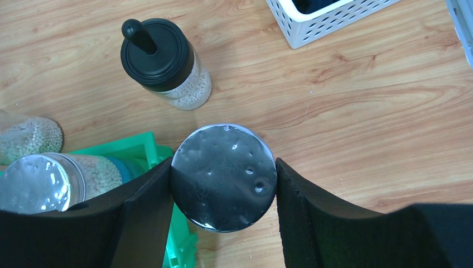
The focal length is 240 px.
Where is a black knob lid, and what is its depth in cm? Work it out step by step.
Location: (135, 33)
Endpoints: (132, 43), (147, 31)
Span in the image = sqrt((147 - 132)**2 + (43 - 31)**2) = 19 px
Actual span ~ 1.4 cm
Depth = focal length * actual span / span in the image = 240 * 1.4 / 19 = 17.7 cm
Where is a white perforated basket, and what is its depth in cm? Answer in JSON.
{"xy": [304, 27], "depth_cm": 24.8}
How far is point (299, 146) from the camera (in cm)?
29.5
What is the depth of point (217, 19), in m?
0.33
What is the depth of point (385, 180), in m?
0.28
